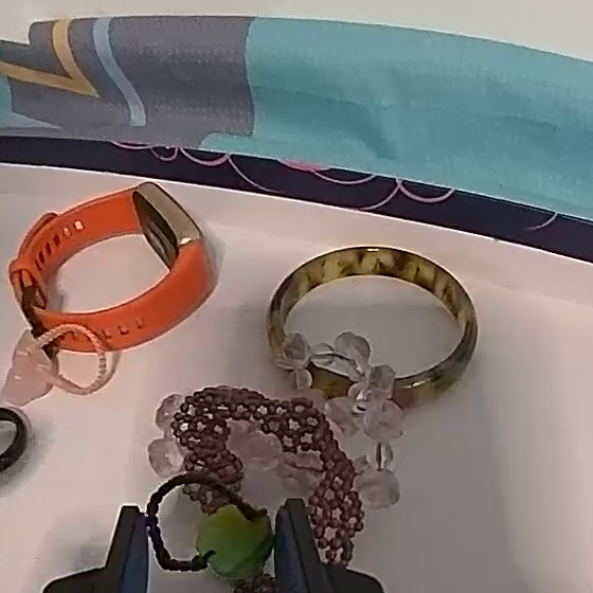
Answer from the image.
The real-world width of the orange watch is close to 60 mm.
